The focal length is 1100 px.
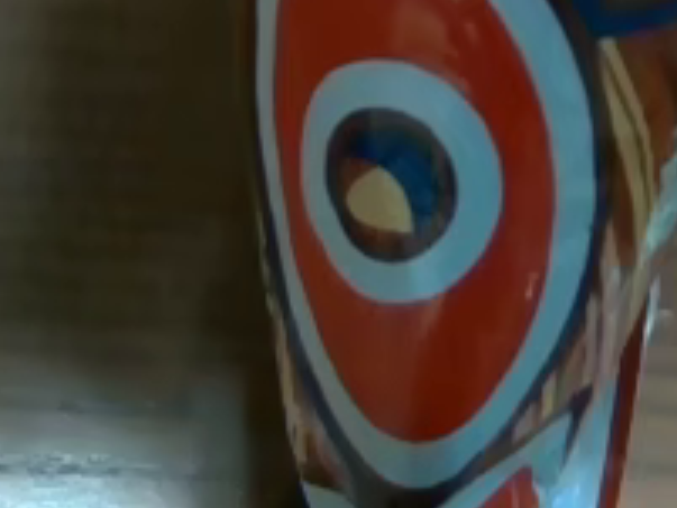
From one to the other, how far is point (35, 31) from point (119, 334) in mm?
37

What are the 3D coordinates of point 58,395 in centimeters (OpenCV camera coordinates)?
(-3.3, 1.6, 13.3)

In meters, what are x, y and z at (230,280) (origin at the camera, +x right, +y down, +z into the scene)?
(-0.013, 0.003, 0.133)

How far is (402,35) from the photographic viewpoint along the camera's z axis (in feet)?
0.194

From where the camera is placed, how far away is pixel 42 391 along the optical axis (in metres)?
0.133

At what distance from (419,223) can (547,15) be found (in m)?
0.014

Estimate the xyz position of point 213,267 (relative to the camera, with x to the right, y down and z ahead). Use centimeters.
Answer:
(-1.5, 0.1, 13.2)

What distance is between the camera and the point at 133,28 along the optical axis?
12.6 centimetres

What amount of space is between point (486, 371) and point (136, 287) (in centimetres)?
7.5

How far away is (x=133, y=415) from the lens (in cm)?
13.4

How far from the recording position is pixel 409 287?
63 mm

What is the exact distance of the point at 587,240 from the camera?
6.4cm

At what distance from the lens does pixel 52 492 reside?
0.443ft

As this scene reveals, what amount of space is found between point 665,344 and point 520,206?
8.8cm

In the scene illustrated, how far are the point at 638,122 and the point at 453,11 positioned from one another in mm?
14

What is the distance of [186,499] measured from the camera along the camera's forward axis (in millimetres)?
137

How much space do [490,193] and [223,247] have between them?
0.244ft

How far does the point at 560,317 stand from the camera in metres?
0.065
